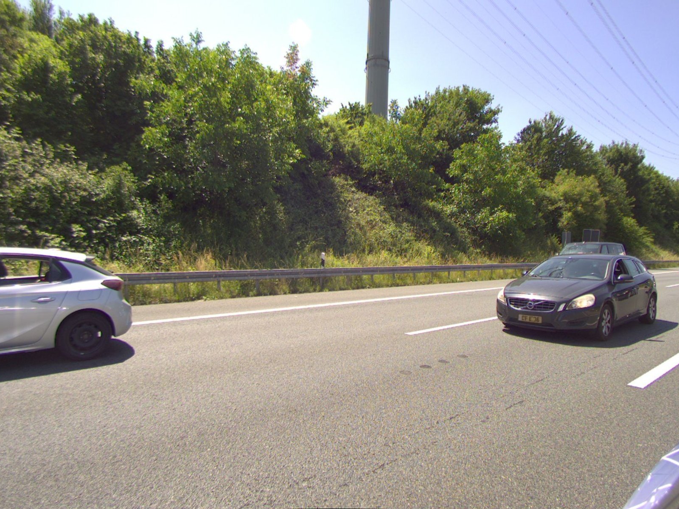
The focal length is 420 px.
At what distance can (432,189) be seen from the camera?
30.3m

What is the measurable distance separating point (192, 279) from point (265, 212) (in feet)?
30.0

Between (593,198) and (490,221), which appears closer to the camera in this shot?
(490,221)

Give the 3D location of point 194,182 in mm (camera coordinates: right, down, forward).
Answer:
(-6187, -2967, 17854)

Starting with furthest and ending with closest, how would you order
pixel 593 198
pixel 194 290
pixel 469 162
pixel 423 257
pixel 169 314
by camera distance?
1. pixel 593 198
2. pixel 469 162
3. pixel 423 257
4. pixel 194 290
5. pixel 169 314

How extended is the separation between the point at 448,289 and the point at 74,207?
1306cm

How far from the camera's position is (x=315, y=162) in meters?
24.5

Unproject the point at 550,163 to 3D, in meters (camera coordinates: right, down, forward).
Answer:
(25.60, -10.70, 51.25)

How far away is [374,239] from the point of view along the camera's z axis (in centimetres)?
2195

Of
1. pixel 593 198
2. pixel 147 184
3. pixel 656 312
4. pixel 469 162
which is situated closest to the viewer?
pixel 656 312

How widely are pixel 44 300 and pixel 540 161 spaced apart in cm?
5027

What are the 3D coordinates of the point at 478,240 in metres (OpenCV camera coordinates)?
(10.01, -0.96, 30.47)

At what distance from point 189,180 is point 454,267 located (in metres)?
13.0

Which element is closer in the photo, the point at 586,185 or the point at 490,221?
the point at 490,221

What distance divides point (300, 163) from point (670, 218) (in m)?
81.5

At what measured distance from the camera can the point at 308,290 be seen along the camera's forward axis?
14650mm

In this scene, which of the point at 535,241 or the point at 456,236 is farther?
the point at 535,241

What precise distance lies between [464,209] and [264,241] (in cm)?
1838

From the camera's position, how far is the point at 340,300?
12140 millimetres

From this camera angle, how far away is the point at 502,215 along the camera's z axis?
2727 centimetres

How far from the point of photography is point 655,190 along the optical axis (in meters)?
68.0

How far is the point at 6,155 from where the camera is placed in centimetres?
1365

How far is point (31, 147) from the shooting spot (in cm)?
1508
